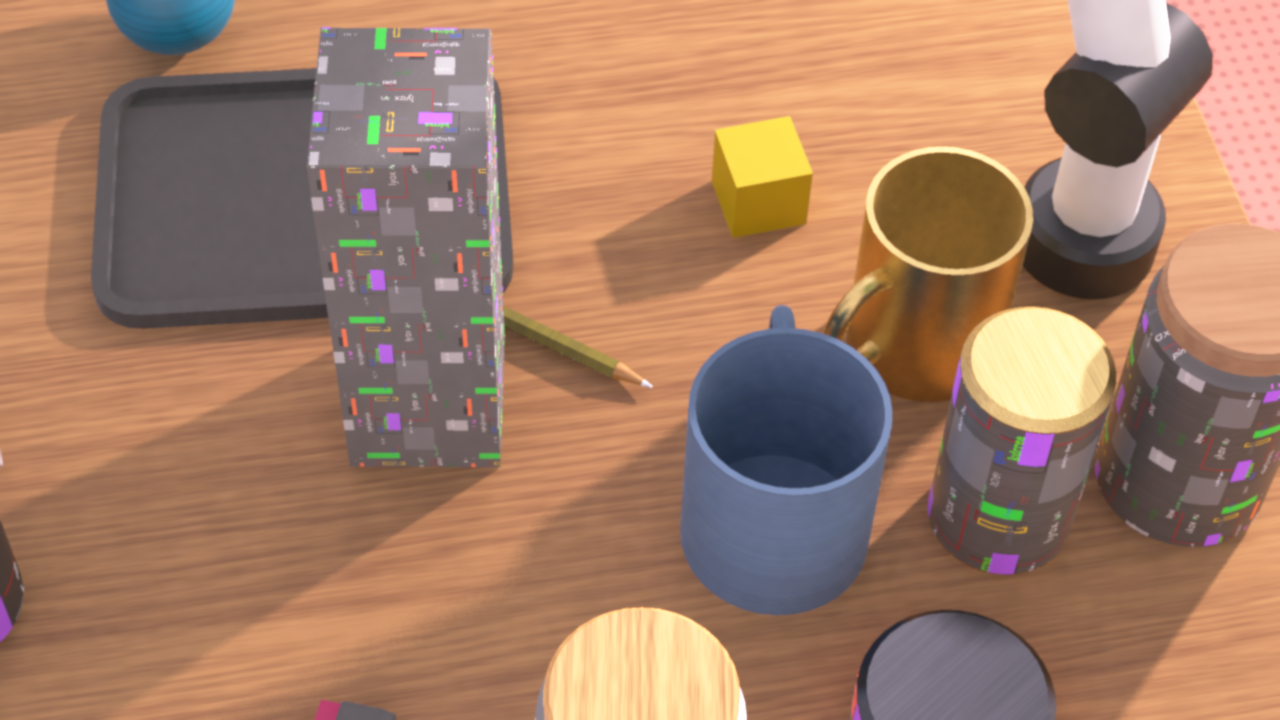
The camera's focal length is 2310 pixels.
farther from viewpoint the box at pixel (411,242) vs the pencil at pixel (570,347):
The pencil
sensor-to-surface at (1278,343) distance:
95 centimeters
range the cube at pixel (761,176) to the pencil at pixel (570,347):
13 centimeters
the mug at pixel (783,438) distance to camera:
107 centimeters
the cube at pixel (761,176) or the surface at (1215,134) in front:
The cube at pixel (761,176)
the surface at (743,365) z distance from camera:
102 centimeters
